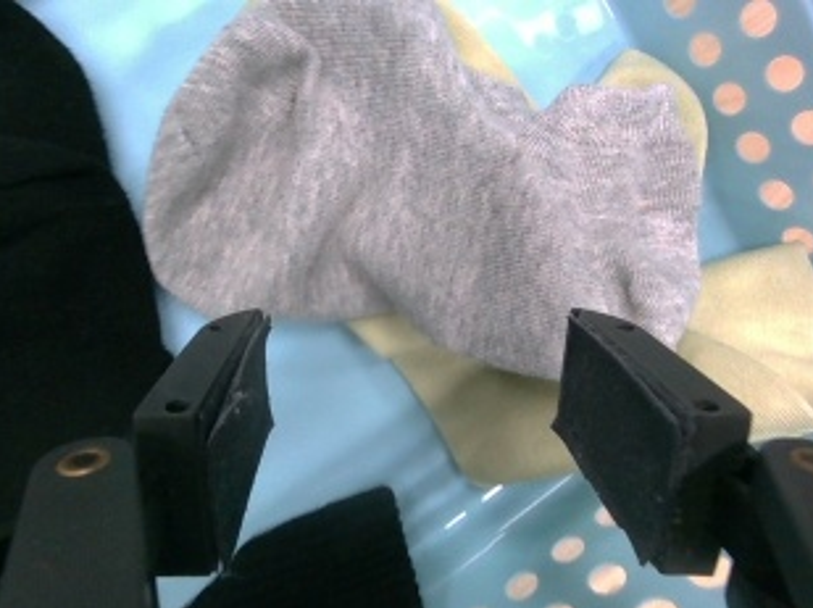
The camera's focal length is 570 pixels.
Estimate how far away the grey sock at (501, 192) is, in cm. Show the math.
True size ≈ 12.9 cm
Opposite edges: (160, 129), (696, 228)
Apparent size = √((696 - 160)² + (228 - 129)²) = 545 px
Distance from the camera = focal length · true size / apparent size = 570 · 12.9 / 545 = 13.5 cm
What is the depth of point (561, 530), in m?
0.151
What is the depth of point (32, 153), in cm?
12.2
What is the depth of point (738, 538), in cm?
6.7
